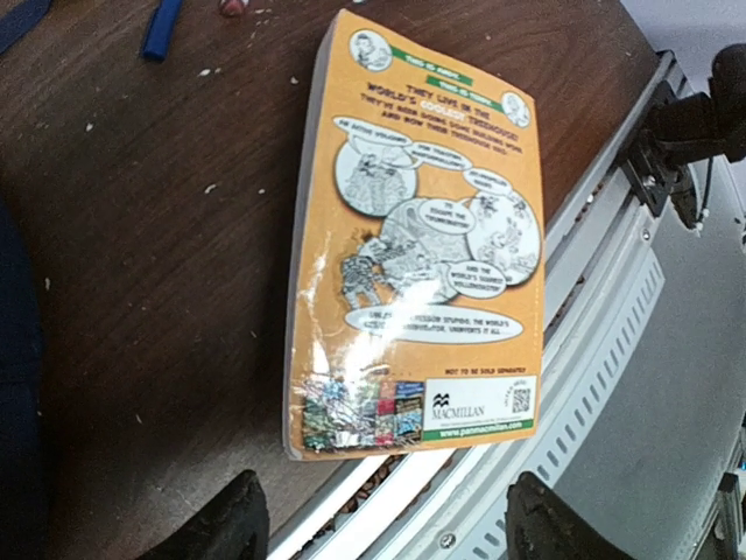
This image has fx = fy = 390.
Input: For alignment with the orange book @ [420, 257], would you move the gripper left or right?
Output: right
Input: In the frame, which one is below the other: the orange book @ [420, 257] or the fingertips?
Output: the fingertips
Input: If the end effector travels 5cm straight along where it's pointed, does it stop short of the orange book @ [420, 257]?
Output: yes
